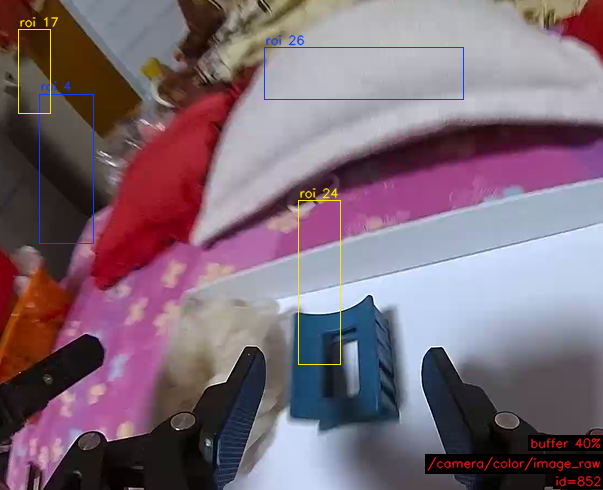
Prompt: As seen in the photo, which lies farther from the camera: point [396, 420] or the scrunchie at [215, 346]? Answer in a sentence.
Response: My answer is the scrunchie at [215, 346].

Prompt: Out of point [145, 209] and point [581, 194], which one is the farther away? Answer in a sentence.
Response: The farther one is point [145, 209].

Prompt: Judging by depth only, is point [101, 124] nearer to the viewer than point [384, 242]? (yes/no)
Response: no

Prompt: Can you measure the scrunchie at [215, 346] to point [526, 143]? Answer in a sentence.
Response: It's about 27.6 cm.

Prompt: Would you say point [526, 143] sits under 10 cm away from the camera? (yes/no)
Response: no

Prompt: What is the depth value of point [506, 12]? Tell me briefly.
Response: Somewhere near 20.9 cm.

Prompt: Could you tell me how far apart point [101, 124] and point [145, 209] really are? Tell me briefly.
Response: 109.9 cm or so.

